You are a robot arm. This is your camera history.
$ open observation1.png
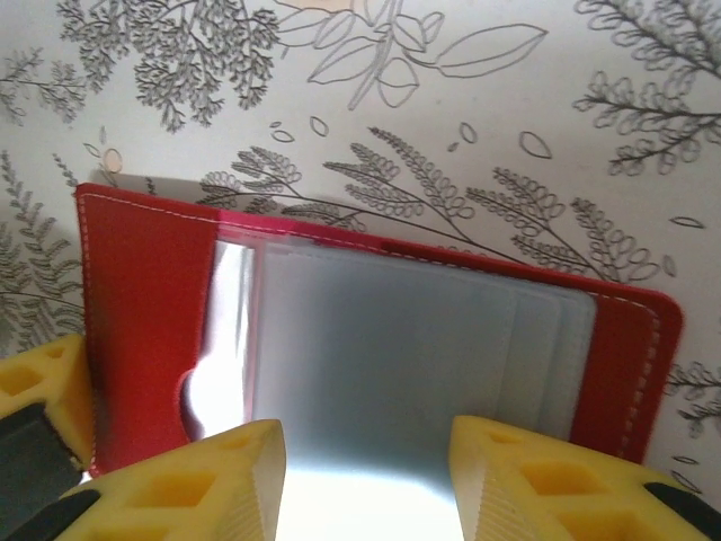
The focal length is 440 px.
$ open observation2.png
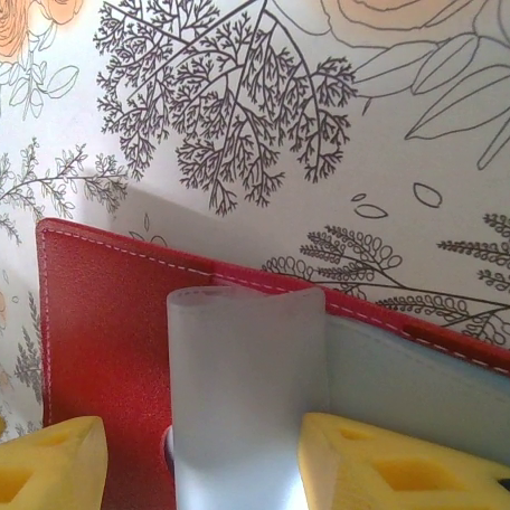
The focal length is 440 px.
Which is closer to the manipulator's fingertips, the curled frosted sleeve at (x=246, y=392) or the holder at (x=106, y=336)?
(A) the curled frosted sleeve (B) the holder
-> A
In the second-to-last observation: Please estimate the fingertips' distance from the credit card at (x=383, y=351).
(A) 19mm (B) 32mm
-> A
